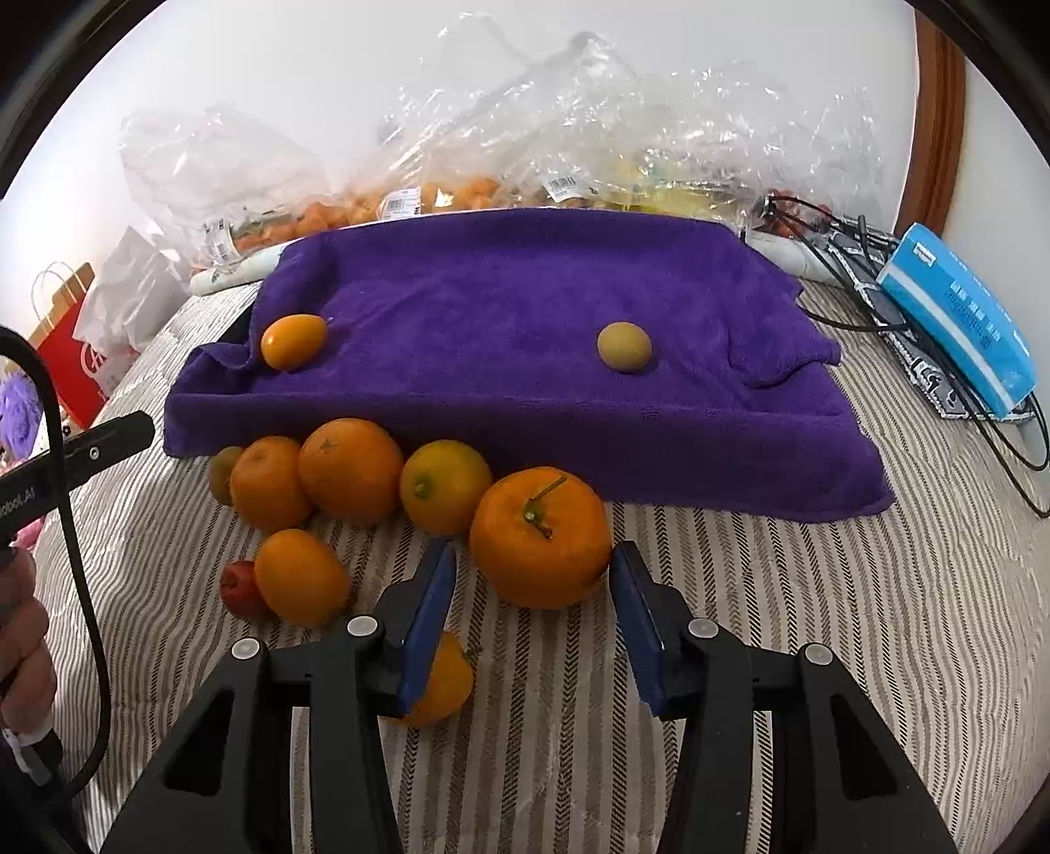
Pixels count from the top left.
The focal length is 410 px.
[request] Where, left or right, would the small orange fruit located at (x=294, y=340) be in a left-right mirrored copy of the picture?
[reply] right
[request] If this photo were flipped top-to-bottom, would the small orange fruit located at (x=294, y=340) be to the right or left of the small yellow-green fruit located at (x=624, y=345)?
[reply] left
